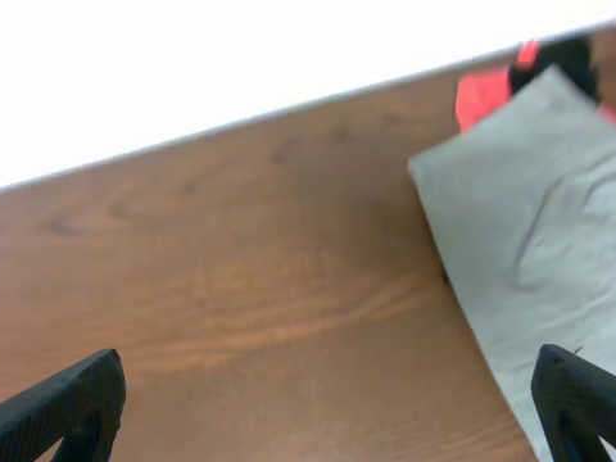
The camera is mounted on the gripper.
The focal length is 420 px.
Depth-wise, which is further back, the spot at pixel (277, 118) or the spot at pixel (614, 134)?
The spot at pixel (277, 118).
The spot at pixel (58, 259) nearer to the lens than the spot at pixel (130, 36)? (yes/no)
No.
Say the depth of the spot at pixel (544, 238). Roughly is fine.
414mm.
Camera-to-spot at pixel (336, 45) range? Roughly is fine.
543mm.
Checking: how far is the spot at pixel (515, 384) from my camera right now? Roughly is fine.
377mm.
